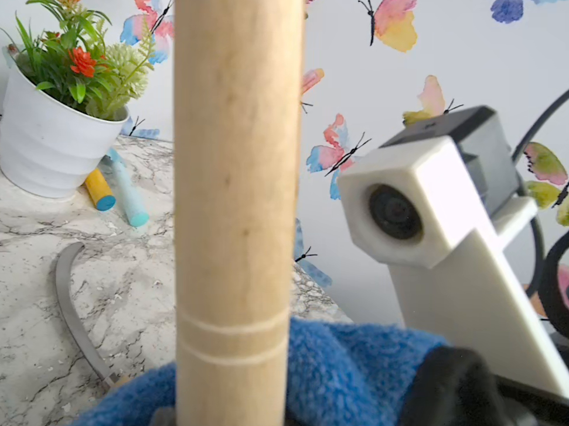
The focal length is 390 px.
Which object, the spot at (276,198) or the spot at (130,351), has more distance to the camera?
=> The spot at (130,351).
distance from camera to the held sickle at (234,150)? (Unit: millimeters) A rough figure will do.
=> About 54 millimetres.
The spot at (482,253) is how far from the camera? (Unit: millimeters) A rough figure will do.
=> About 107 millimetres.
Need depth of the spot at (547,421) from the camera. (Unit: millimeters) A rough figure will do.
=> About 116 millimetres.
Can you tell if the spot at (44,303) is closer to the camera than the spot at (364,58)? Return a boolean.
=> True
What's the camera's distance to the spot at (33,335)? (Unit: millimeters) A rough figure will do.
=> About 284 millimetres.
